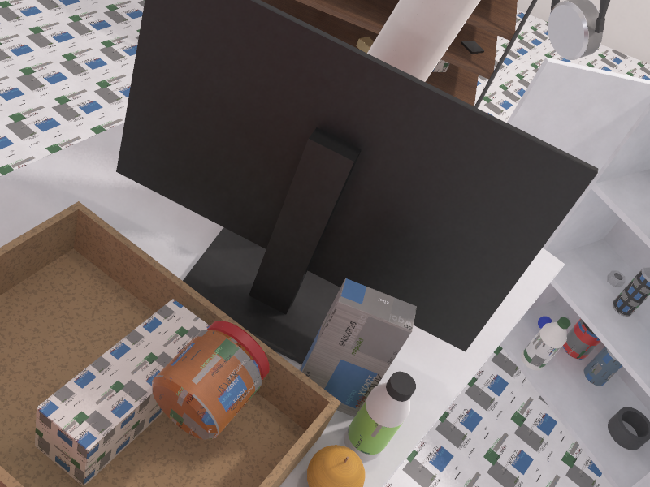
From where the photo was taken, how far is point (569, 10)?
43.98 inches

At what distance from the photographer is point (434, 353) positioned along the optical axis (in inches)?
42.15

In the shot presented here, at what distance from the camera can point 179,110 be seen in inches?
36.06

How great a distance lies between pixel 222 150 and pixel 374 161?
0.189 meters

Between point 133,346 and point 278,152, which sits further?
point 278,152

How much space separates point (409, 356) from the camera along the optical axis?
3.454 feet

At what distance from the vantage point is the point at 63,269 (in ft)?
3.190

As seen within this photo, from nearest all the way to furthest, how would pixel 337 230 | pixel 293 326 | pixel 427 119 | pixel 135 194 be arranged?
pixel 427 119 → pixel 337 230 → pixel 293 326 → pixel 135 194

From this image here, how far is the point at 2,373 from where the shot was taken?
0.853m

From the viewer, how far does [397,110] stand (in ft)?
2.672

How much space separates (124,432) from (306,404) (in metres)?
0.206

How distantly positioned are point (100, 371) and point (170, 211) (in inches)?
13.37

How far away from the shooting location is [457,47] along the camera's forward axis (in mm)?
2345

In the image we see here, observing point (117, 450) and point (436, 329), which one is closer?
point (117, 450)

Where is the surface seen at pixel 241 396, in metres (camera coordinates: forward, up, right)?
(0.790, -0.154, -0.084)

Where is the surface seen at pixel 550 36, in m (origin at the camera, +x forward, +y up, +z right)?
(1.172, 0.309, 0.336)

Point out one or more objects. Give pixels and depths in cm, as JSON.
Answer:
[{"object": "jar", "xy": [210, 379], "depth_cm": 76.8}, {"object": "box", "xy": [112, 395], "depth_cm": 79.4}]

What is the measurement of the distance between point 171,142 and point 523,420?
1.374 meters
